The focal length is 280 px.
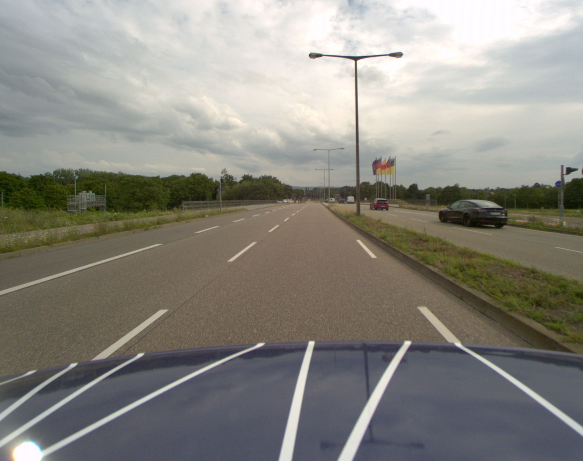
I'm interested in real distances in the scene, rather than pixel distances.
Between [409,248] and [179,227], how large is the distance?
1402 cm

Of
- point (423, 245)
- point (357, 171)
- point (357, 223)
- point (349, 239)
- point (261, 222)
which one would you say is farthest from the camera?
point (261, 222)

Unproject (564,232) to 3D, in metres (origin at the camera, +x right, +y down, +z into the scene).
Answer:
(12.27, 0.09, 11.98)

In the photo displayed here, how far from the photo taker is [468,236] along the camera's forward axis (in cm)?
1116

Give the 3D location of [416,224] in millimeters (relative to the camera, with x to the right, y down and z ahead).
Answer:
(7373, -386, 16313)

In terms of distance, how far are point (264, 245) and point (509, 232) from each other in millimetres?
11375

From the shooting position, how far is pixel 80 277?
7.02m

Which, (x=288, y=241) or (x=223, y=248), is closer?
(x=223, y=248)

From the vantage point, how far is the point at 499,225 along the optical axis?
39.8 ft

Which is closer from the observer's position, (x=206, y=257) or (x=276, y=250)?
(x=206, y=257)

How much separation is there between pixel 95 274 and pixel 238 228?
908cm

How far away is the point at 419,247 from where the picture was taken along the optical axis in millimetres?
7589

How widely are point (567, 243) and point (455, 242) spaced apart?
393 cm

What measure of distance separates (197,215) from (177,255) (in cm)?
1408

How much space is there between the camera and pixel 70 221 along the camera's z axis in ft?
58.2

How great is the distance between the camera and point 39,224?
1528cm

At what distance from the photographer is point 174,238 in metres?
12.9

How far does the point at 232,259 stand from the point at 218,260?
0.38 metres

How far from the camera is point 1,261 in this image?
9.08 m

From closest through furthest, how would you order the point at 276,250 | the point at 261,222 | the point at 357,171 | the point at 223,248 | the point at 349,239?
the point at 276,250 → the point at 223,248 → the point at 349,239 → the point at 357,171 → the point at 261,222

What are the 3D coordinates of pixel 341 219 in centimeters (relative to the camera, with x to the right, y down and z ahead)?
(341, -78, 1868)

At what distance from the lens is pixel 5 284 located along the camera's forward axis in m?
6.74

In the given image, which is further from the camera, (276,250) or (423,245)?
(276,250)
